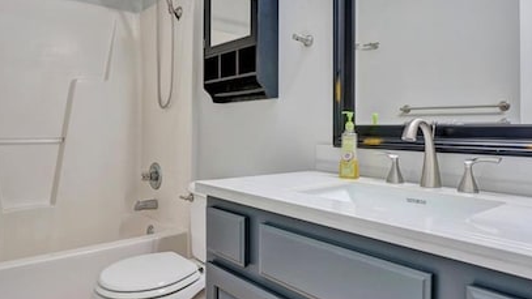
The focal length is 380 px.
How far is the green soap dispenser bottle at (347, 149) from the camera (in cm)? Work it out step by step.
Edges: (349, 111), (348, 179)
True size ≈ 22.9 cm
Size in pixels = sqrt((349 - 348)^2 + (179 - 111)^2) = 68 px
Depth = focal length * true size / size in pixels = 380 * 22.9 / 68 = 128.0 cm
